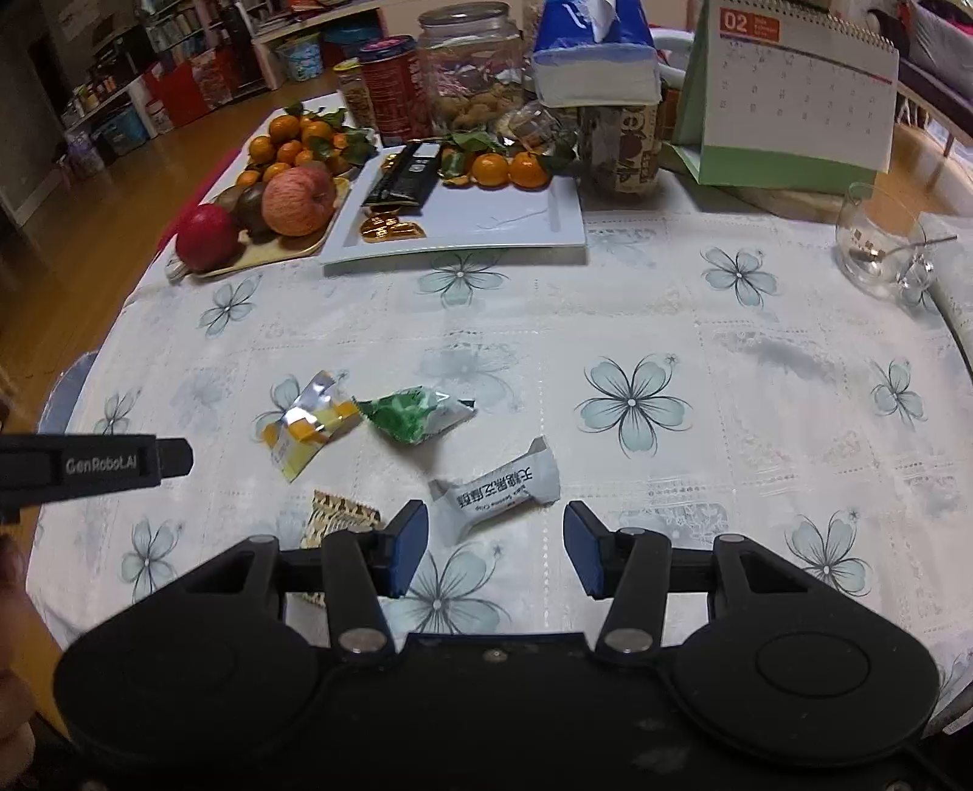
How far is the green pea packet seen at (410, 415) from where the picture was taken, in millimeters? The green pea packet seen at (410, 415) sits about 289 mm away.
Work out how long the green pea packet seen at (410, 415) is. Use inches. Maybe 2.7 in.
